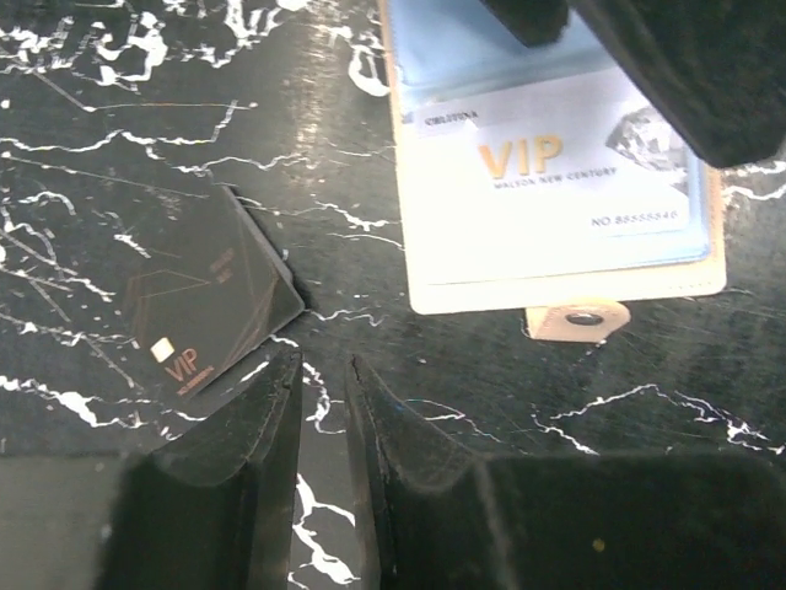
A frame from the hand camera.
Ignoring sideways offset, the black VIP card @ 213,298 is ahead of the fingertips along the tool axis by 73 millimetres.
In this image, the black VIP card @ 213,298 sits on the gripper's left.
